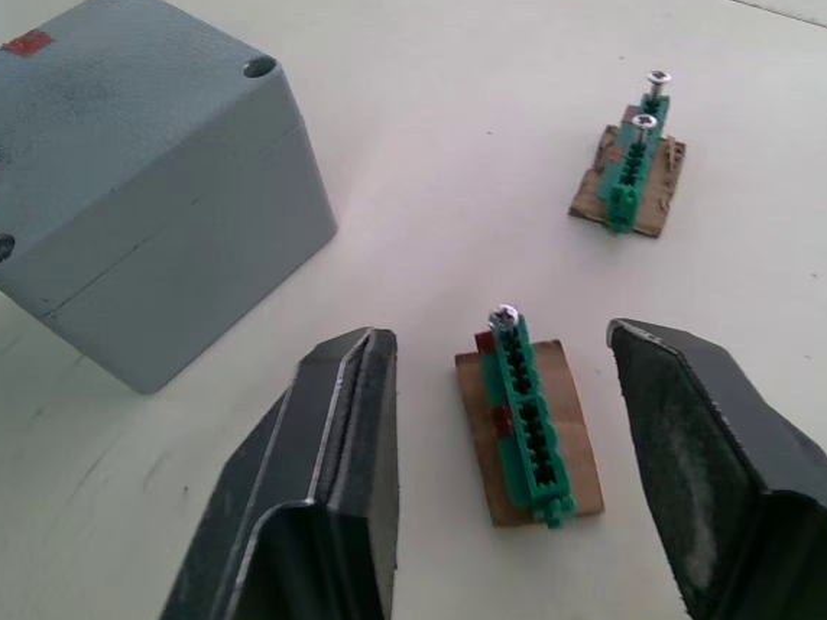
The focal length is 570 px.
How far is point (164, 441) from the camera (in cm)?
14.1
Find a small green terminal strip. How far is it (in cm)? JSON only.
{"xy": [529, 427], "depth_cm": 12.1}
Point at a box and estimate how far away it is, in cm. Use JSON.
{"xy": [139, 203], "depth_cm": 11.9}
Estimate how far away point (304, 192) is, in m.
0.15
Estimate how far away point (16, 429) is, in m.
0.15
